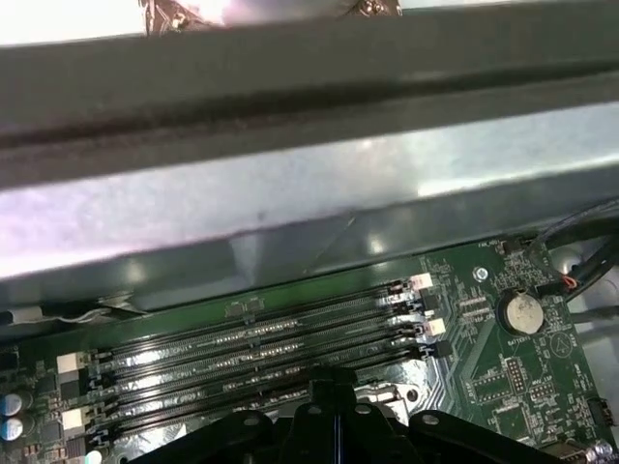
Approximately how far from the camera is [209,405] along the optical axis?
0.542 feet

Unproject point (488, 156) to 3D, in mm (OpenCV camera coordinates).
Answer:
(17, -8, 37)

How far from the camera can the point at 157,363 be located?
0.165 metres

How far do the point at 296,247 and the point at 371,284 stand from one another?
0.280 feet

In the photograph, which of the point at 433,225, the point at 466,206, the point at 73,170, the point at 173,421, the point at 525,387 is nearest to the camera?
the point at 73,170

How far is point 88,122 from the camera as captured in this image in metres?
0.030

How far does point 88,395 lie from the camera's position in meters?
0.148

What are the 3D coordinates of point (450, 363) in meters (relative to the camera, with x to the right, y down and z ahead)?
(0.068, 0.062, 0.185)

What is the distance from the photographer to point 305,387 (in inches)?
6.78

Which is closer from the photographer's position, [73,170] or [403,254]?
[73,170]

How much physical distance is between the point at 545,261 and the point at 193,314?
0.184 m

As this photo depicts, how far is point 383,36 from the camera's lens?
0.036 meters

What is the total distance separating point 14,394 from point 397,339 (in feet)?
0.531

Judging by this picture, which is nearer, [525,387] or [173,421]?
[173,421]

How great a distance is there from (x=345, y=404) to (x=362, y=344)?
0.199 feet

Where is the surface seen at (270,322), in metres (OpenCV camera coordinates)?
(-0.018, 0.039, 0.176)

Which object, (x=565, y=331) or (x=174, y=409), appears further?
(x=565, y=331)

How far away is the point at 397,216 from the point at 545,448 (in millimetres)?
164

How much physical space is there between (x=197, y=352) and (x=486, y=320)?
142 millimetres

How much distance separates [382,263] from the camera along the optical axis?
0.190 m

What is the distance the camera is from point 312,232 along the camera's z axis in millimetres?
94

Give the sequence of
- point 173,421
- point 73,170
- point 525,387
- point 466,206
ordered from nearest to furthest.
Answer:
point 73,170, point 466,206, point 173,421, point 525,387

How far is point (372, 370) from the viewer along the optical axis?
0.584 ft
